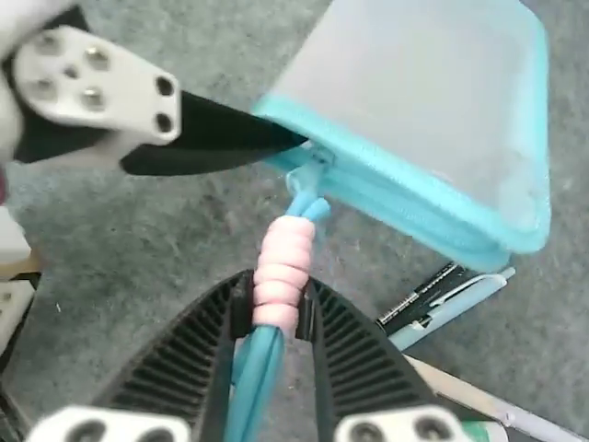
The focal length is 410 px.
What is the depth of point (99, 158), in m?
0.12
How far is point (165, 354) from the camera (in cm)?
9.2
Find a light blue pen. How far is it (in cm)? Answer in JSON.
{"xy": [456, 301], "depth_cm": 25.6}
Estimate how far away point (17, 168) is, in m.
0.24
